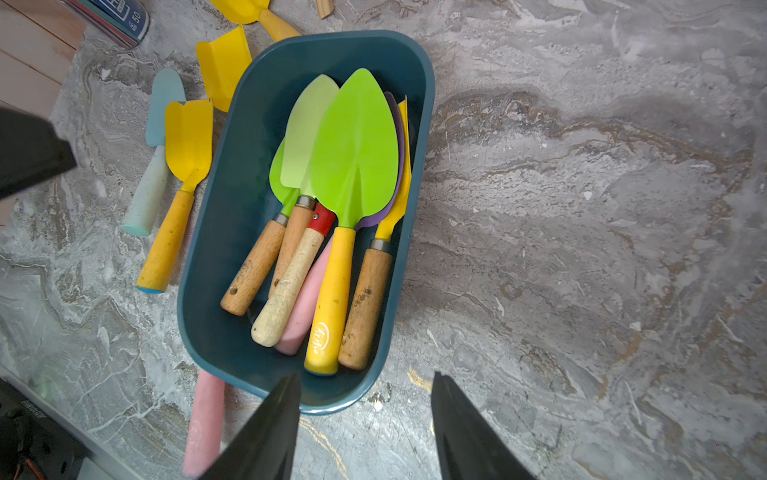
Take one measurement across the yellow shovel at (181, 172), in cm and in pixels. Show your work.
True size ≈ 19.9 cm
Edge pixels: (162, 292), (194, 100)
Size in pixels = sqrt((194 - 162)^2 + (292 - 100)^2) = 195 px
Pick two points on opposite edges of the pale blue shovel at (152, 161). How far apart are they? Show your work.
True size ≈ 19.9 cm
Edge pixels: (136, 235), (173, 70)
Size in pixels = sqrt((173 - 136)^2 + (235 - 70)^2) = 169 px
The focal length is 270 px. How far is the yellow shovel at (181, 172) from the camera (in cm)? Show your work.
Depth = focal length * true size / size in pixels = 270 * 19.9 / 195 = 27.6 cm
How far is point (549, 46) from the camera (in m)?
0.224
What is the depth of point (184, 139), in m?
0.305
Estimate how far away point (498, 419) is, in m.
0.189
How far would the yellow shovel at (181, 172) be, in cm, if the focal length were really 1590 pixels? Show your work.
Depth = focal length * true size / size in pixels = 1590 * 19.9 / 195 = 162.3 cm
